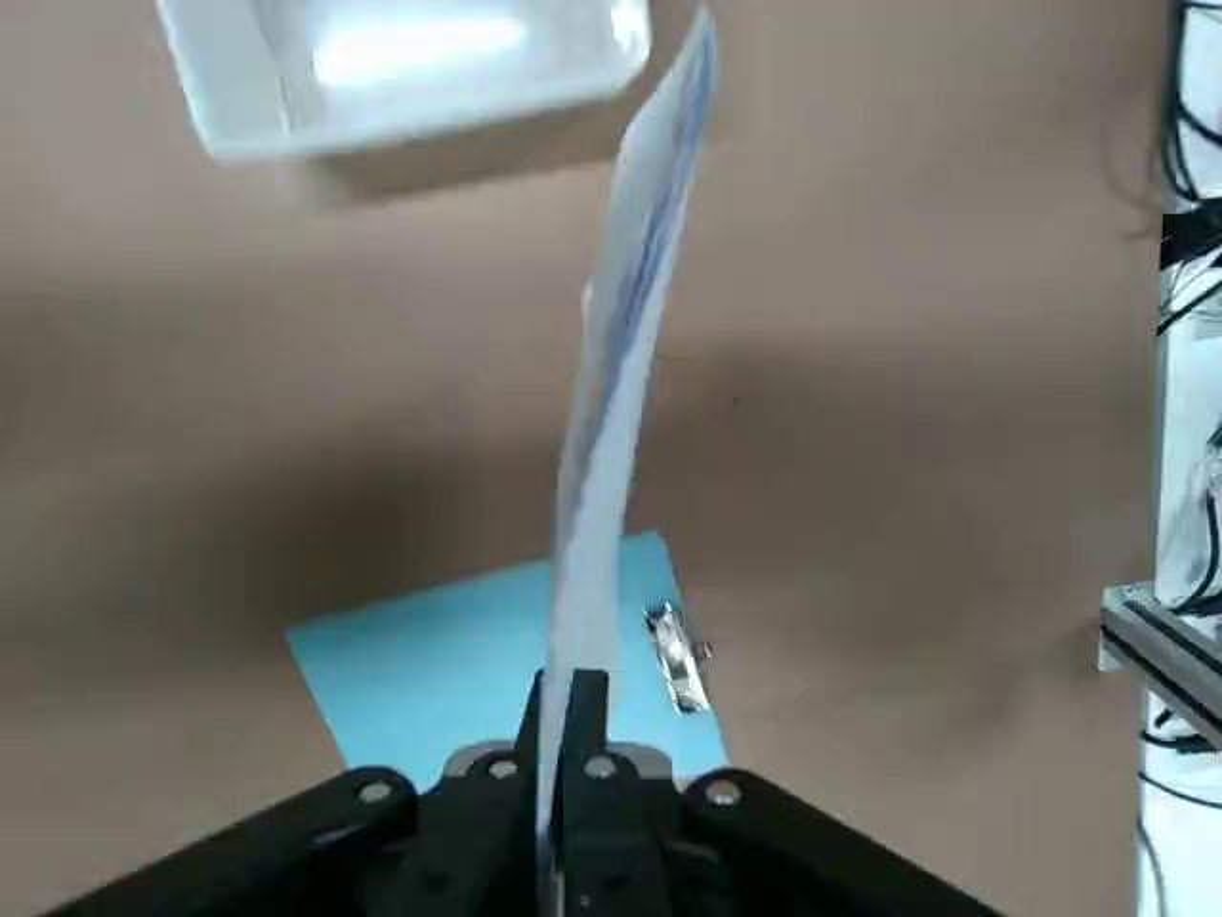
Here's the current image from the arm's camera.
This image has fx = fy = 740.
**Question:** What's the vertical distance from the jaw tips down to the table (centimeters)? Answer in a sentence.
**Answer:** The tool tip's height over the table is 38.5 centimetres.

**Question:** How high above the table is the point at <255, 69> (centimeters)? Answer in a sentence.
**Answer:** The point at <255, 69> is 2.5 centimetres above the table.

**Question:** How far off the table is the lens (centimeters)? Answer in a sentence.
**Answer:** The camera is 51.9 centimetres above the table.

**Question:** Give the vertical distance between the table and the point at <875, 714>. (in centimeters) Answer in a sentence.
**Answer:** Measured up from the table, the point at <875, 714> is at 0.0 centimetres.

